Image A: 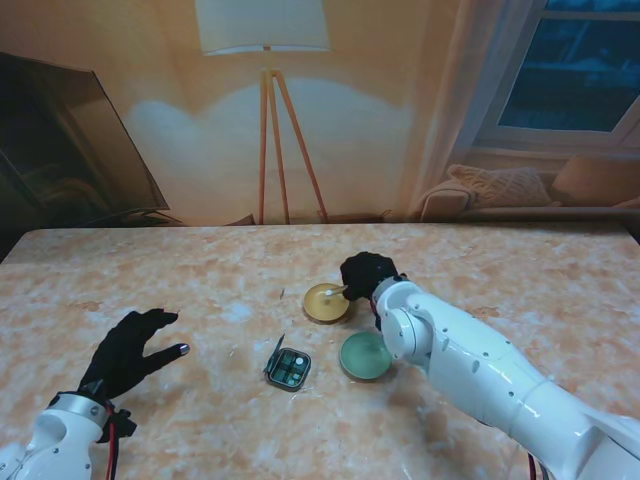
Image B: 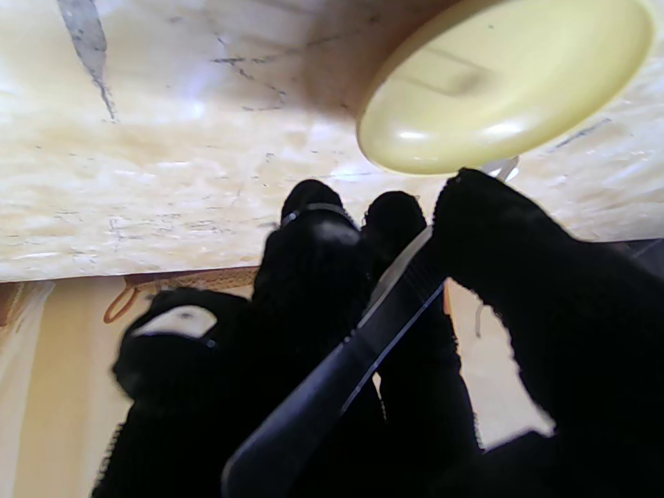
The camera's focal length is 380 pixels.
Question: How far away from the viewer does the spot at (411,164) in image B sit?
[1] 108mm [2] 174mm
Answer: [2] 174mm

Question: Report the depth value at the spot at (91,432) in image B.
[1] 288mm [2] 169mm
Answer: [1] 288mm

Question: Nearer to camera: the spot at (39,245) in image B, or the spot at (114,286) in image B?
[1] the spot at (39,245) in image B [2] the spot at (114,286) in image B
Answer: [1] the spot at (39,245) in image B

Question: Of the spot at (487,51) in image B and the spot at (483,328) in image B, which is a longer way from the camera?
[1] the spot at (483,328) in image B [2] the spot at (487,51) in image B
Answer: [1] the spot at (483,328) in image B

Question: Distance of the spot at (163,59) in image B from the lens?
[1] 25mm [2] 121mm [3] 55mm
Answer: [2] 121mm

